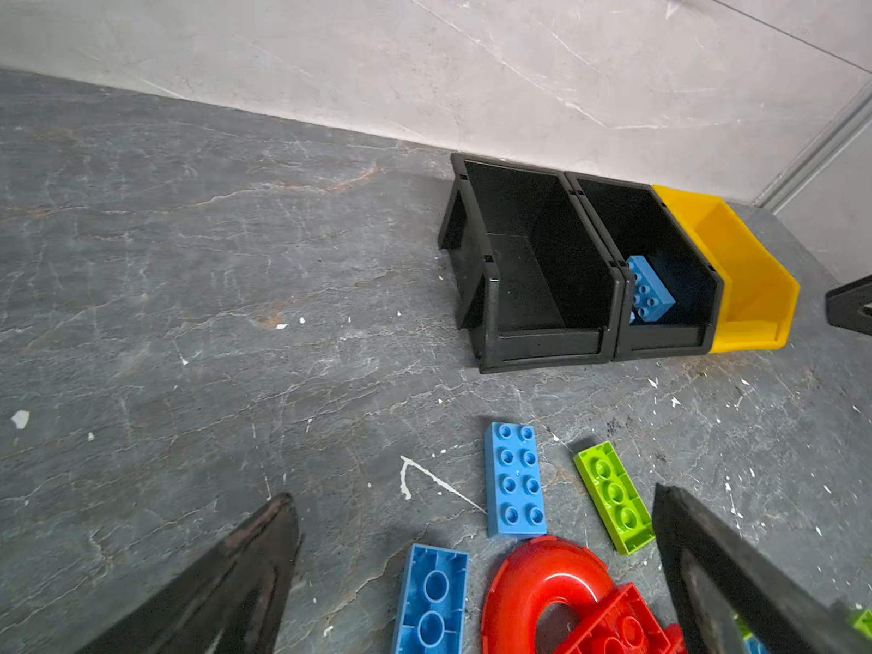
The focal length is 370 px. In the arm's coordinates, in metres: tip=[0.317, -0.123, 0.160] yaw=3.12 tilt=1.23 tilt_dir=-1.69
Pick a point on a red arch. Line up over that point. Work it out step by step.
Red arch: pixel (552, 570)
Where the gripper would land: (408, 597)
Gap right in the image ≈ 0.083 m
Gap up in the image ≈ 0.014 m
Image right, in the arm's axes = (cos(yaw), sin(yaw)) = (cos(3.12), sin(3.12)) = (-1.000, 0.022)
Image up, in the arm's axes = (-sin(yaw), cos(yaw)) = (-0.022, -1.000)
Move = gap right × image right + gap up × image up = 0.083 × (-1.000, 0.022) + 0.014 × (-0.022, -1.000) = (-0.083, -0.012) m
New position = tip + move = (0.317, -0.123) + (-0.083, -0.012) = (0.234, -0.135) m
Distance to move = √((-0.083)² + (-0.012)²) = 0.084 m
Lined up already (within 0.02 m)? 0.084 ≥ 0.02, so no
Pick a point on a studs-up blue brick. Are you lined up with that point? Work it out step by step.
Studs-up blue brick: pixel (516, 514)
Where the gripper would land: (408, 597)
Gap right in the image ≈ 0.059 m
Gap up in the image ≈ 0.039 m
Image right, in the arm's axes = (cos(yaw), sin(yaw)) = (cos(3.12), sin(3.12)) = (-1.000, 0.022)
Image up, in the arm's axes = (-sin(yaw), cos(yaw)) = (-0.022, -1.000)
Move = gap right × image right + gap up × image up = 0.059 × (-1.000, 0.022) + 0.039 × (-0.022, -1.000) = (-0.060, -0.038) m
New position = tip + move = (0.317, -0.123) + (-0.060, -0.038) = (0.257, -0.161) m
Distance to move = √((-0.060)² + (-0.038)²) = 0.071 m
Lined up (within 0.02 m)? 0.071 ≥ 0.02, so no
